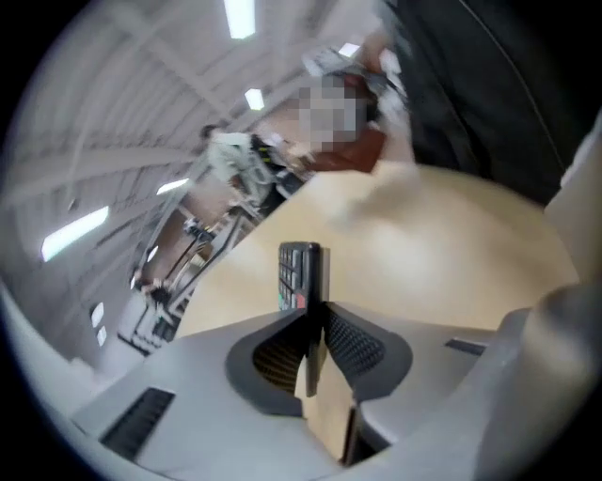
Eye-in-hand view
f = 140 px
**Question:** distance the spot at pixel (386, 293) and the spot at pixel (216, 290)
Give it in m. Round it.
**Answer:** Approximately 0.53 m.

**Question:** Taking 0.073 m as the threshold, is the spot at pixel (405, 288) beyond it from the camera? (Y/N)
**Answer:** Y

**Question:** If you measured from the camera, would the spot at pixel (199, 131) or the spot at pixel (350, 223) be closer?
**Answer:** That's the spot at pixel (350, 223).

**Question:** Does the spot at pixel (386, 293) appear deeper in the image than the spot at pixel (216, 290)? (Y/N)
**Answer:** N

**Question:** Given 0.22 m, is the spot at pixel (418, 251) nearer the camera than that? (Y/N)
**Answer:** Y

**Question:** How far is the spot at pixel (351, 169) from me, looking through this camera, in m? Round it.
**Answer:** That's 0.26 m.

